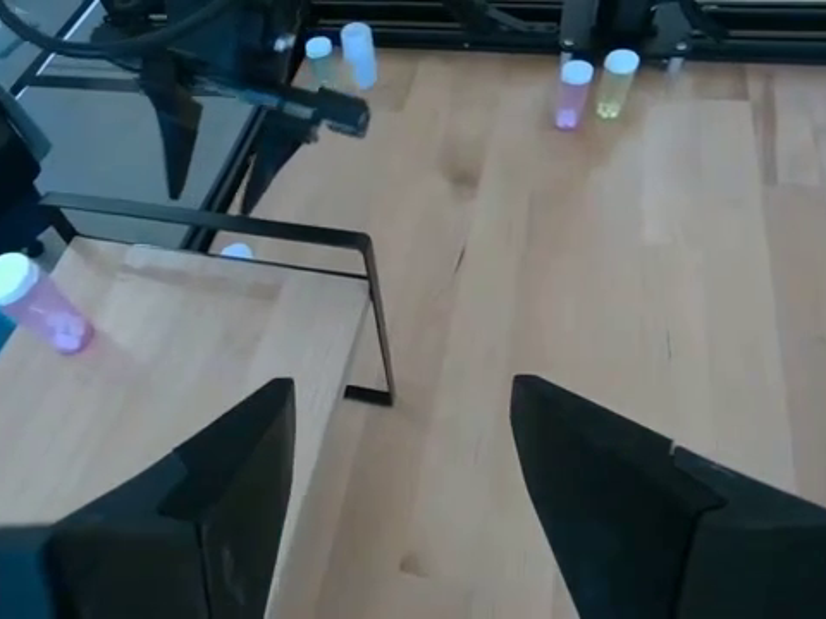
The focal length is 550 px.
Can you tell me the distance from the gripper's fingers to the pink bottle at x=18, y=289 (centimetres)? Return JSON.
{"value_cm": 22.7}
